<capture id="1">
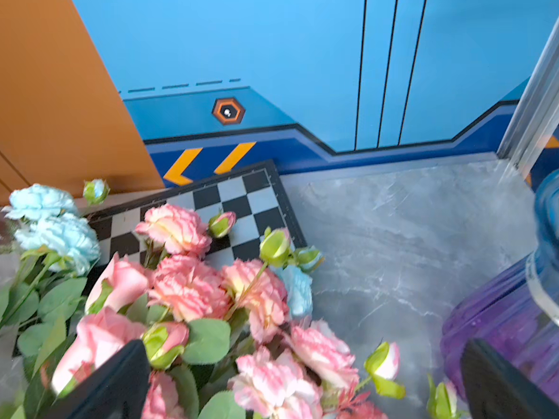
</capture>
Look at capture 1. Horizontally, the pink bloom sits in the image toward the left.
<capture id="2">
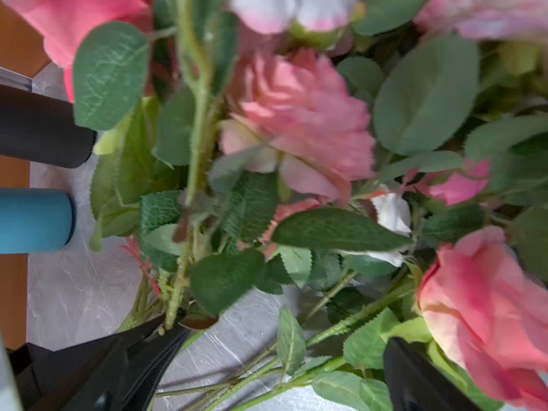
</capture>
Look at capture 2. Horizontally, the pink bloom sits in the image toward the right.
